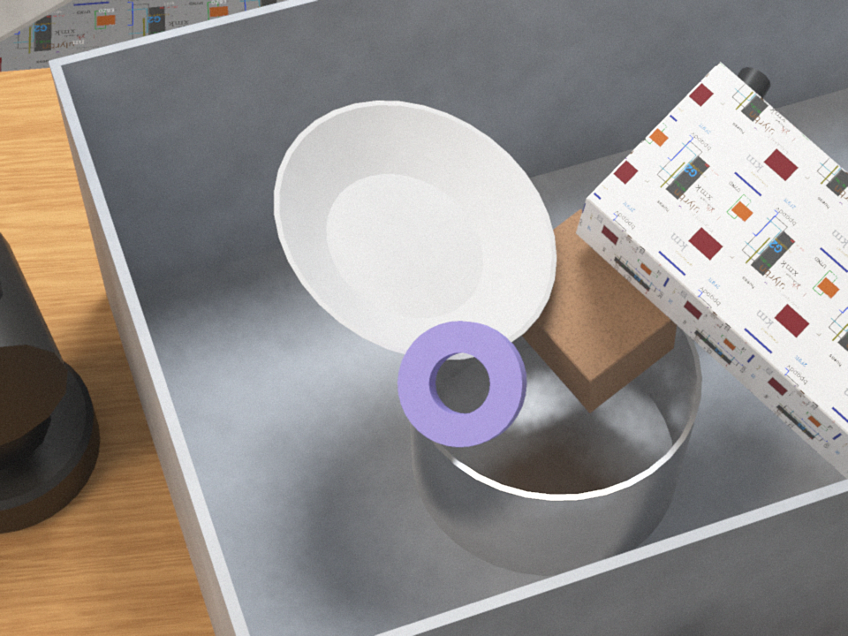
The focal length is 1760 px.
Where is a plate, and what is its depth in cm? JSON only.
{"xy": [412, 224], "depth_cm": 99.6}
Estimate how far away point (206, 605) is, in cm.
102.5
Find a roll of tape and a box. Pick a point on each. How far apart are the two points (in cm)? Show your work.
Roll of tape: pixel (427, 401), depth ~ 90.7 cm
Box: pixel (596, 323), depth ~ 98.4 cm
Gap in the image plane ~ 10.3 cm
Depth gap = 98.4 - 90.7 = 7.7 cm
Straight-line distance = sqrt(gap in the image plane**2 + depth gap**2) = sqrt(10.3**2 + 7.7**2) = 12.9 cm
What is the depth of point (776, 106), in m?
1.25
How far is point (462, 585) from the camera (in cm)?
103.8
